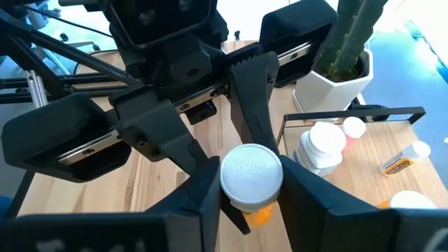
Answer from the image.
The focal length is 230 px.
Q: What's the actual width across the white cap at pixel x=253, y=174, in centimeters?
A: 2.6 centimeters
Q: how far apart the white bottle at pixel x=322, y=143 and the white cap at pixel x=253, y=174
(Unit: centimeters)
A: 18.0 centimeters
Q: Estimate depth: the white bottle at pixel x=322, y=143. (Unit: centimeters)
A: 24.7 centimeters
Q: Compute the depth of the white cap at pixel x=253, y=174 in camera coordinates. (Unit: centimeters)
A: 9.3 centimeters
